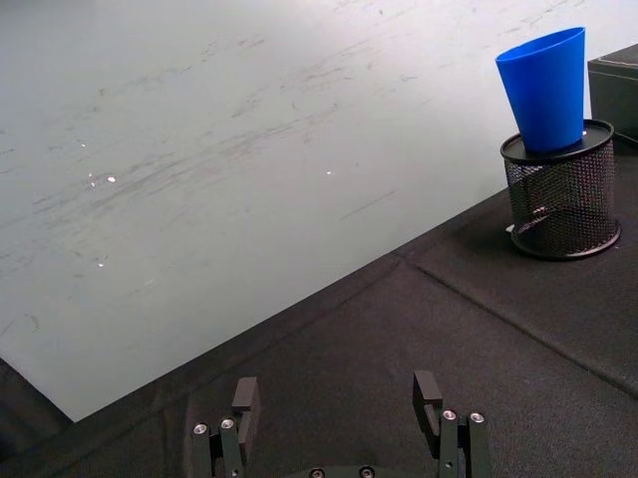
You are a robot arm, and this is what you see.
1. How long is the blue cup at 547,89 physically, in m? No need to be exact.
0.10 m or so.
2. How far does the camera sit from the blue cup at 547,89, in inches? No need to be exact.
Around 12 in.
